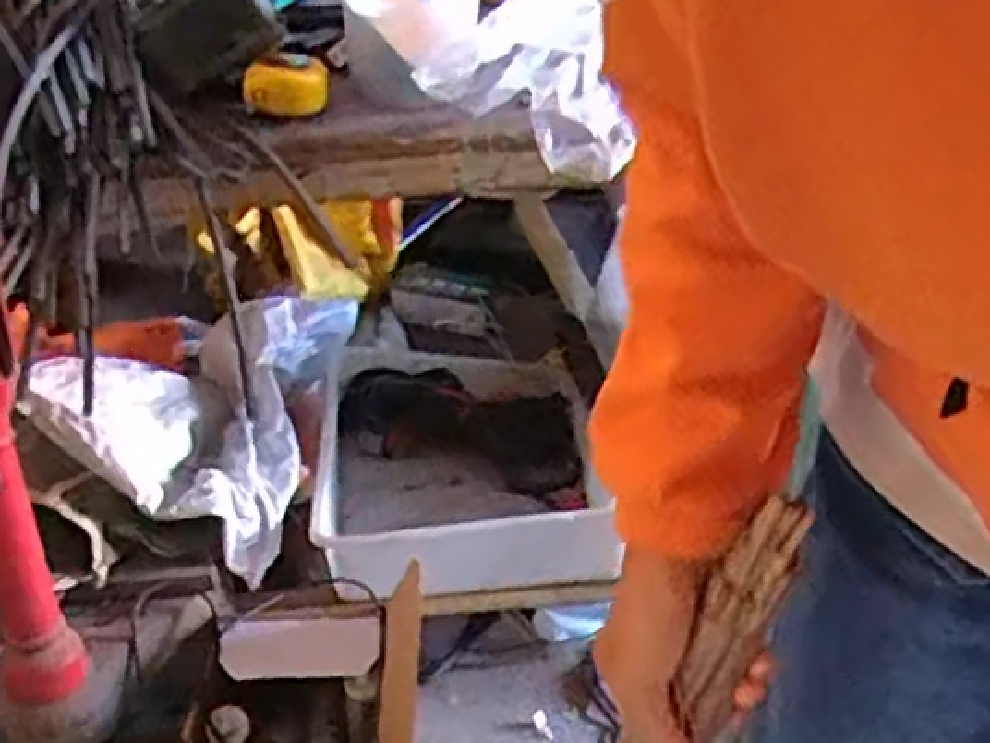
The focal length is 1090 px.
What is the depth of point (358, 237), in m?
1.835
